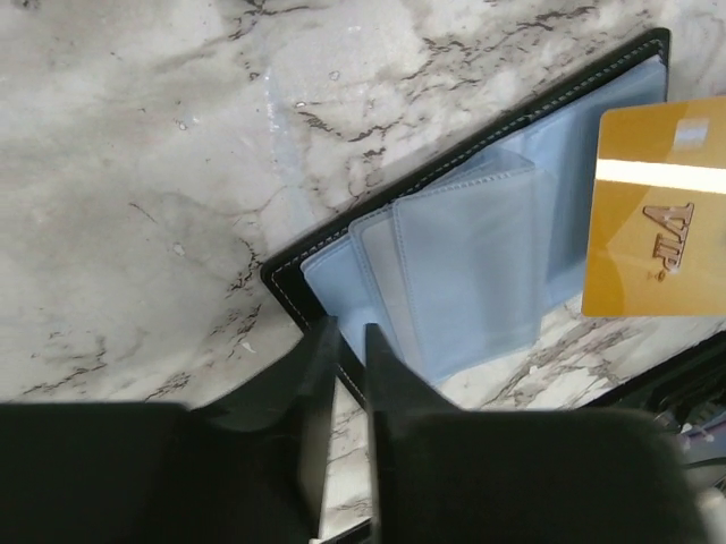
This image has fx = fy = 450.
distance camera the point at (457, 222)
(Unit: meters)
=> 0.145 m
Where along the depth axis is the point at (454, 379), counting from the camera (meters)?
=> 0.221 m
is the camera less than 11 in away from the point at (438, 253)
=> yes
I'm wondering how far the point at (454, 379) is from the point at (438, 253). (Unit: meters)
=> 0.094 m
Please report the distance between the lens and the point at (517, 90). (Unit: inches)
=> 5.6 in
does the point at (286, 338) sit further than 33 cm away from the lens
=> no
